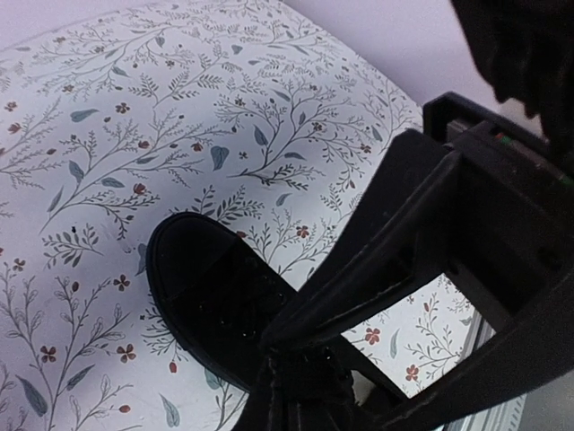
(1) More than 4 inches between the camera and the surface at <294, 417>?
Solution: no
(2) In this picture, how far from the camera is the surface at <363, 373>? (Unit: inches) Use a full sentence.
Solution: Relative to the camera, the surface at <363, 373> sits at a depth of 8 inches.
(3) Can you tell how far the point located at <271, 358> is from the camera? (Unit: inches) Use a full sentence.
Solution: Seen from the camera, the point located at <271, 358> lies at a depth of 3 inches.
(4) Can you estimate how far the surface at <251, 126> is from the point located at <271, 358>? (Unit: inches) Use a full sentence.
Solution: From the point located at <271, 358> to the surface at <251, 126> it is 12 inches.
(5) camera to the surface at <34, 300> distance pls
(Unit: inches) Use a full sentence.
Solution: From the lens, the surface at <34, 300> is about 7 inches away.
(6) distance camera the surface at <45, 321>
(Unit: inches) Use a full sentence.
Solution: The distance between the lens and the surface at <45, 321> is 7 inches.
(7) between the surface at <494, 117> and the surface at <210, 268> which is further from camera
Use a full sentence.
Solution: Between the surface at <210, 268> and the surface at <494, 117>, the one that lies farther from the camera is the surface at <210, 268>.
